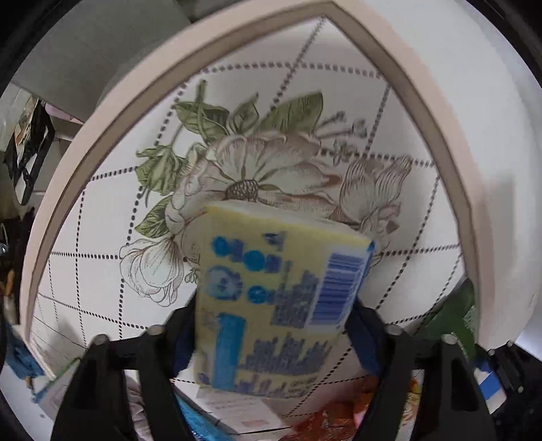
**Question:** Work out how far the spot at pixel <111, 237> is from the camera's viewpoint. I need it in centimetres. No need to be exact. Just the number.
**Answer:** 13

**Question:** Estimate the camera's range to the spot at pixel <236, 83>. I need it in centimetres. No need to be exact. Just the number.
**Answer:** 11

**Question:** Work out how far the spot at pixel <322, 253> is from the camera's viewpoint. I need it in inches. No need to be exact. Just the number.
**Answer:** 3

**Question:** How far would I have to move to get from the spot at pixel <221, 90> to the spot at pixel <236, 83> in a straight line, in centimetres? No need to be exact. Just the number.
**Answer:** 1

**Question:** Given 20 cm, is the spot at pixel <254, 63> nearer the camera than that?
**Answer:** Yes.

